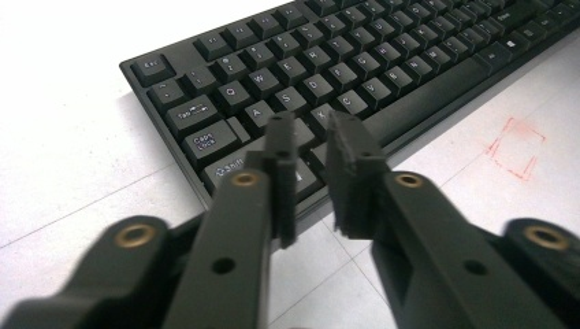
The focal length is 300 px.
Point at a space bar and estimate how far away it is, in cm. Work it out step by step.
Position in the image: (404, 114)
Opposite edges: (418, 87), (434, 112)
Apparent size = sqrt((434 - 418)^2 + (112 - 87)^2) = 30 px
True size: about 1.8 cm
Distance = focal length * true size / apparent size = 300 * 1.8 / 30 = 18.0 cm
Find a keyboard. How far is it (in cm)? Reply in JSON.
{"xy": [389, 61], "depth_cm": 18.1}
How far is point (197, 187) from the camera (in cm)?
13.3
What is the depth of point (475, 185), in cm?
16.6
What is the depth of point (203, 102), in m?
0.15
